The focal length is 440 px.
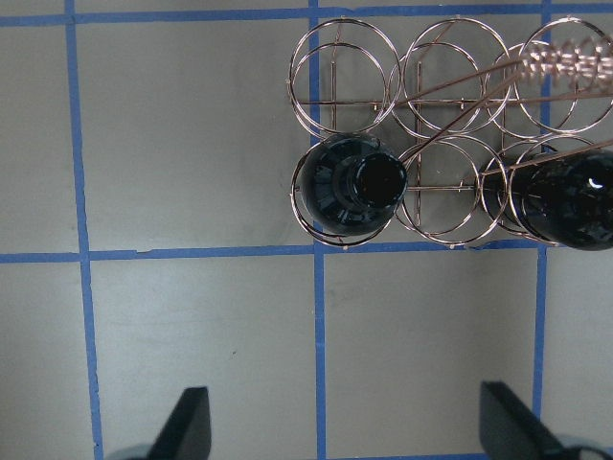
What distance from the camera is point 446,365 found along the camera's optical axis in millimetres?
481

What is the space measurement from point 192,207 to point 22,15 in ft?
0.829

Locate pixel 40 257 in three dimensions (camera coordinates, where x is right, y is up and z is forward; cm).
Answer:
(-28.3, -3.1, 46.1)

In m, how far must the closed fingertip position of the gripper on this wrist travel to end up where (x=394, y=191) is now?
0.094

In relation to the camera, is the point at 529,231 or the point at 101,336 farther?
the point at 101,336

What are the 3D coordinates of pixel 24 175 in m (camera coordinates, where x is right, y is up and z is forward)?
(-0.295, 0.053, 0.453)

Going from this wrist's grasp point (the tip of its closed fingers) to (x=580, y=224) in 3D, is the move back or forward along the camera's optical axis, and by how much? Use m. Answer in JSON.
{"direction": "forward", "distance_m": 0.140}

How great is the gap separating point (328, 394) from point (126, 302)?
9.32 inches

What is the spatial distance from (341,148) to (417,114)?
0.590 feet

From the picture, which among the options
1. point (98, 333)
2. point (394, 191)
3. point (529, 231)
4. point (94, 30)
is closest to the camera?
point (394, 191)

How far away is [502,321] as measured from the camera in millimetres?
477

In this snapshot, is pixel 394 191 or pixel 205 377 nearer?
pixel 394 191

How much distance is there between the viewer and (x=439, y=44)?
441 millimetres

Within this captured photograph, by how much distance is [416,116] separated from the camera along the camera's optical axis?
0.455 m

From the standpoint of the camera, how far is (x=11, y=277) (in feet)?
1.518

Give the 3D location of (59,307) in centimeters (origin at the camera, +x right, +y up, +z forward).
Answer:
(-26.7, -8.4, 46.7)

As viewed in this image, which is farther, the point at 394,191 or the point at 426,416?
the point at 426,416

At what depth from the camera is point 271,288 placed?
469 mm

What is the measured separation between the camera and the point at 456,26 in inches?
17.62

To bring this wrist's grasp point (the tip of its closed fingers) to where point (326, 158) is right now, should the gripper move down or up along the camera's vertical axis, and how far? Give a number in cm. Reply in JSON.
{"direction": "up", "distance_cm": 10.5}

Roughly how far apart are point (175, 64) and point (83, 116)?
107 mm

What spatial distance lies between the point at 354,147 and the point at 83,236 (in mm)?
320

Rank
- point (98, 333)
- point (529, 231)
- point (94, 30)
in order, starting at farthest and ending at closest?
point (98, 333), point (94, 30), point (529, 231)

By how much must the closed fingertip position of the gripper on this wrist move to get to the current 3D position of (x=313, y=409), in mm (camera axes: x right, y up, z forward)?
(-9, -139, 323)

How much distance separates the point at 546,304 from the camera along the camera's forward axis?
0.476m

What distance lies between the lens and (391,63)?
0.449 m

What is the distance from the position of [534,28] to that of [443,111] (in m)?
0.125
